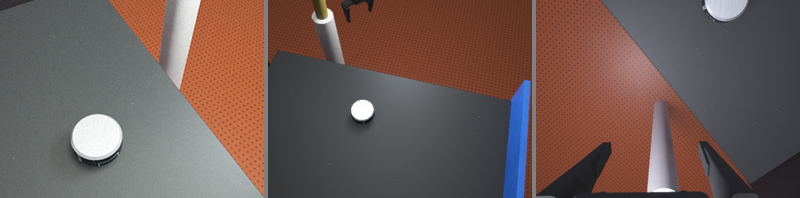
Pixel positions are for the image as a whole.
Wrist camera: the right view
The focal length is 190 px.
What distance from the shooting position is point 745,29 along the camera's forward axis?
0.40 metres

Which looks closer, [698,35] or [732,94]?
[698,35]

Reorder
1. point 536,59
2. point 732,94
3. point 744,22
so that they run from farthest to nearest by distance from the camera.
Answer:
1. point 536,59
2. point 732,94
3. point 744,22

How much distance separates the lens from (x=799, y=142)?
1.575 feet

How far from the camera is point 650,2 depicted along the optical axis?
1.243ft

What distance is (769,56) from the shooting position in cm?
41.8

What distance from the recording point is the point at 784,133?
471 mm

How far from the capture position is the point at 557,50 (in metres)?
1.17

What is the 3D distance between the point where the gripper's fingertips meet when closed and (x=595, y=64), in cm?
115.8

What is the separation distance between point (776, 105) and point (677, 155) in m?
1.05

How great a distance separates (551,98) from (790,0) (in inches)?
53.05

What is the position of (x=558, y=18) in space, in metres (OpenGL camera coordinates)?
(-0.649, 0.475, -1.120)

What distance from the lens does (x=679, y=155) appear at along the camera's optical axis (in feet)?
4.59

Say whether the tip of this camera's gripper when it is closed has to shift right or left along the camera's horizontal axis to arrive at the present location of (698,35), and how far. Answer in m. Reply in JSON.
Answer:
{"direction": "right", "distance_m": 0.075}

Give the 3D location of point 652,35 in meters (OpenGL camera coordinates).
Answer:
(-0.032, 0.132, -0.396)

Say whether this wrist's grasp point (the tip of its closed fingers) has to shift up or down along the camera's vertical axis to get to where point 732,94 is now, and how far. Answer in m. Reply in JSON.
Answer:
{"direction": "up", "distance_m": 0.052}

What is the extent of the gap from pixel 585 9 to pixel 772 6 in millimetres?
1062

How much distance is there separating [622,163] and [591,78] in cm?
65.8

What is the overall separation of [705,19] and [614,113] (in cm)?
103.5

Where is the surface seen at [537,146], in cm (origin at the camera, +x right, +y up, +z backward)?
(-91.6, -33.6, -133.0)

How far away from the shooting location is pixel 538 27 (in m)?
1.13

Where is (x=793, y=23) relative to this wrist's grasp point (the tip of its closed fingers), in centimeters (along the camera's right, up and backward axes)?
(27.9, 20.2, -23.9)

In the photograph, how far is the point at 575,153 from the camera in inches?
53.48

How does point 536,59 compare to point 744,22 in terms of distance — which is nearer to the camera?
point 744,22

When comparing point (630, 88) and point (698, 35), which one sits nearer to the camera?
point (698, 35)

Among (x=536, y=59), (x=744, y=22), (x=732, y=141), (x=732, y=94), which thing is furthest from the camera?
(x=536, y=59)

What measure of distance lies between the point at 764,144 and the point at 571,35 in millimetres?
1176
